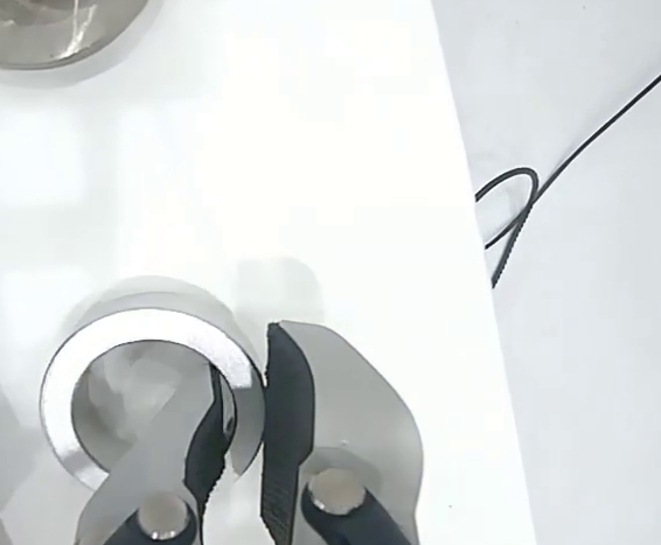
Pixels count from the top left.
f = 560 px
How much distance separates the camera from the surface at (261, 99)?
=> 12.4 cm
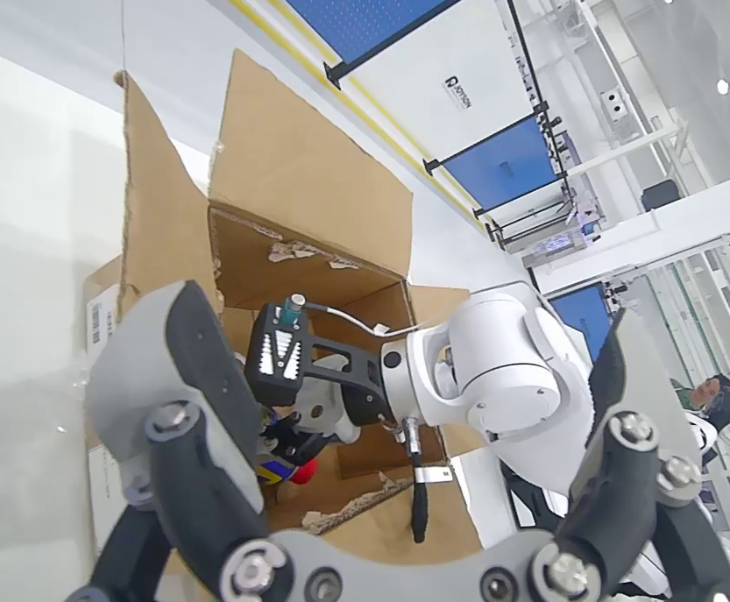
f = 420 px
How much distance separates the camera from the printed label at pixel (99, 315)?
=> 36.1 cm
